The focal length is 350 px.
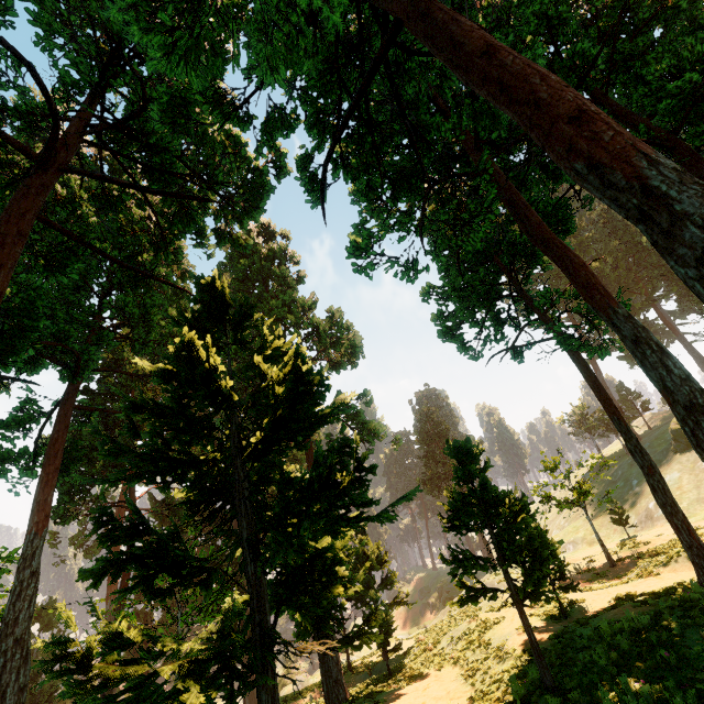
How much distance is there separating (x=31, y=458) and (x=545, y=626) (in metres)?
26.3

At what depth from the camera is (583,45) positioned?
1150cm

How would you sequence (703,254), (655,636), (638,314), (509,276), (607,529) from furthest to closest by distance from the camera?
1. (638,314)
2. (607,529)
3. (509,276)
4. (655,636)
5. (703,254)

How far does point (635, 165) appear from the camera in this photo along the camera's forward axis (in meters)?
2.77

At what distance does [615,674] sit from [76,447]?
24.6 m

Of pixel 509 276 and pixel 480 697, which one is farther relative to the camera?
pixel 509 276

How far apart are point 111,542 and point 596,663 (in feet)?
37.3

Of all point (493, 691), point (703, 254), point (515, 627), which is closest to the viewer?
point (703, 254)

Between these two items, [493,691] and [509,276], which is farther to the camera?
[509,276]

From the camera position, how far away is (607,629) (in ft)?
32.7

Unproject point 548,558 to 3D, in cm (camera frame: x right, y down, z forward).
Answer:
(464, 488, 832)

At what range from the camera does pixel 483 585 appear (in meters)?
10.2

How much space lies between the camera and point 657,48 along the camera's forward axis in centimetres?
1293

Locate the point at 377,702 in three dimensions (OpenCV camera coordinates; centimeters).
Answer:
(102, 1379, 1385)

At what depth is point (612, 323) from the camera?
8922 millimetres

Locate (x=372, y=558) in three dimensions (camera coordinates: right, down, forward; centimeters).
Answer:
(143, 1449, 2473)

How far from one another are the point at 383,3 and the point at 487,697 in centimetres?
1731

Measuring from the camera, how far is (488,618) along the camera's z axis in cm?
1698

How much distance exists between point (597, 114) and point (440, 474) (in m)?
51.0

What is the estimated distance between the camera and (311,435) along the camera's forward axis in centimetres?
691

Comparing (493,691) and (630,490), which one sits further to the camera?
(630,490)

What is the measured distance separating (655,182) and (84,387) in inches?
1458

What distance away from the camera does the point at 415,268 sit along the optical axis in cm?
1116
